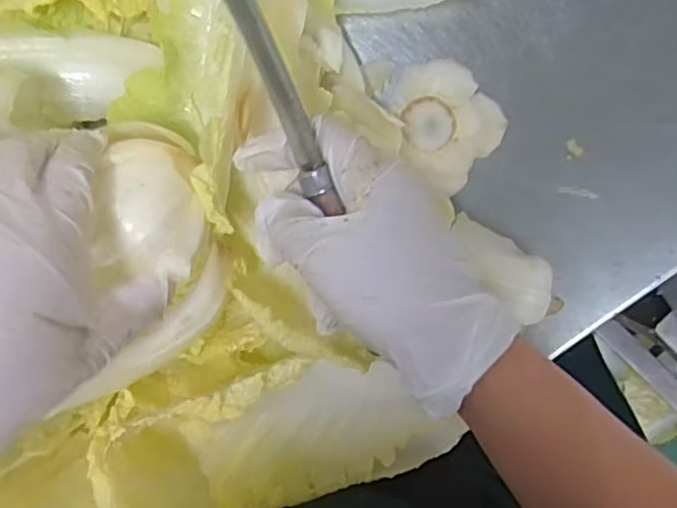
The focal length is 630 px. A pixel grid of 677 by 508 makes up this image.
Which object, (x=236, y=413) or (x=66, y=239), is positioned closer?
(x=66, y=239)

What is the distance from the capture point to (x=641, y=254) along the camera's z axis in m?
0.387

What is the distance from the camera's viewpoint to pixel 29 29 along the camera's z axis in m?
0.338

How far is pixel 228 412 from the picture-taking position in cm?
31.8

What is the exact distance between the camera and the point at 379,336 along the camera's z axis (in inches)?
10.15

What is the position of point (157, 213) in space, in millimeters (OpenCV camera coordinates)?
(-86, -19, 296)

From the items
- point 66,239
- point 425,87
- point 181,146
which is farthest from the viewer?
point 425,87

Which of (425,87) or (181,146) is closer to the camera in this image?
(181,146)

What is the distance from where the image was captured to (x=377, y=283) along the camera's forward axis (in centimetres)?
25.8

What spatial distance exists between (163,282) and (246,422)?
0.392 ft

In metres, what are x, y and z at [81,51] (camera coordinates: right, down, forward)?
(-0.146, -0.115, 0.352)

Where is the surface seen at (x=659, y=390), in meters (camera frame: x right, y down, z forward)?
(0.563, 0.239, 1.116)

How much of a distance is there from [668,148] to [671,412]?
92.8cm

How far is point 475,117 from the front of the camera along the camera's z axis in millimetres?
373

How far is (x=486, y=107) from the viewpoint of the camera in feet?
1.217

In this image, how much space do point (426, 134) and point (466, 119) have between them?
2.5 centimetres

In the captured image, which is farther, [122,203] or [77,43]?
[77,43]

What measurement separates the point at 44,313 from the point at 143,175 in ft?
0.274

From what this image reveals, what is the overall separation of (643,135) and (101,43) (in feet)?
1.061

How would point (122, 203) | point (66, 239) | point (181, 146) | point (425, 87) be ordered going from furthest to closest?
point (425, 87), point (181, 146), point (122, 203), point (66, 239)

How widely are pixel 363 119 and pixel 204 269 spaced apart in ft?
0.379

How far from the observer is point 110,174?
296 mm

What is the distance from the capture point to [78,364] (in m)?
0.262
